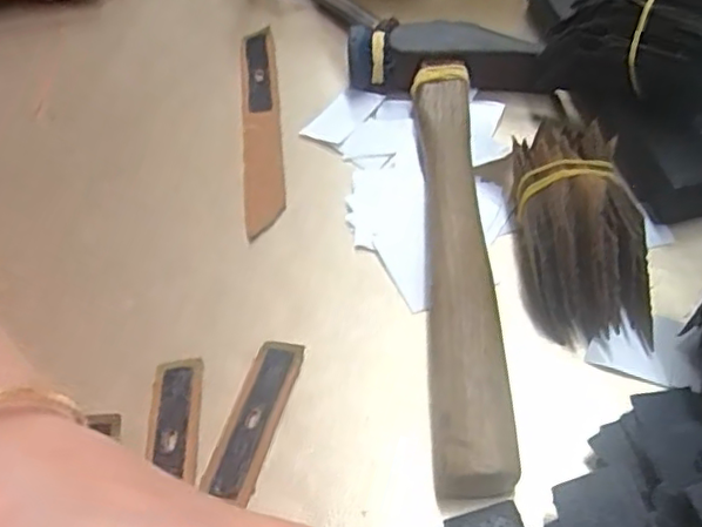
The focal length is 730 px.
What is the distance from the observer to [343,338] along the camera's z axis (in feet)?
0.861

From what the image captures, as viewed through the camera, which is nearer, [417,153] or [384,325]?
[384,325]

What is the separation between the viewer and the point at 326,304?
0.274 metres

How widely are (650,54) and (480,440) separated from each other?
15.4 centimetres

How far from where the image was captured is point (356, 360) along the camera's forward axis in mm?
258

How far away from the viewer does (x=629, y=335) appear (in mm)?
238

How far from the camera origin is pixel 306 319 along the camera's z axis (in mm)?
270

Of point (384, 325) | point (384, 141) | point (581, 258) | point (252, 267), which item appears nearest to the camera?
point (581, 258)

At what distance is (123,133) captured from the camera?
13.62 inches

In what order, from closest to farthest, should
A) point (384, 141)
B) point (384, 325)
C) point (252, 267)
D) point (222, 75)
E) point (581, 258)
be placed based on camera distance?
point (581, 258)
point (384, 325)
point (252, 267)
point (384, 141)
point (222, 75)

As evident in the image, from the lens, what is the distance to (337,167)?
1.040ft

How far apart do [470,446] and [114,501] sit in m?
0.102

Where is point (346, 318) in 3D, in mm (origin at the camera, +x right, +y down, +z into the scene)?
(-1, 20, 268)

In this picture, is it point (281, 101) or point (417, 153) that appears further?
point (281, 101)

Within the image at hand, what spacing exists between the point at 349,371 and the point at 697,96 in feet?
0.533

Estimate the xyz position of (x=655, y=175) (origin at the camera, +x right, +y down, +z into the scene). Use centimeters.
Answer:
(11.3, -3.3, 26.5)

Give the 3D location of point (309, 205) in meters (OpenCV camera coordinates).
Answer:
(-0.016, -0.023, 0.303)

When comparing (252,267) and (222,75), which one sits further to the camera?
(222,75)

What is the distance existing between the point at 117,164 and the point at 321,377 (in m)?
0.143

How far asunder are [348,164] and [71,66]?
15.2cm

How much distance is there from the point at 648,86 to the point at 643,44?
0.017 metres

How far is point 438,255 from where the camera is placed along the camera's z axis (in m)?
0.259

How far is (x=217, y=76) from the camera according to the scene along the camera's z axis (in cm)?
36.4
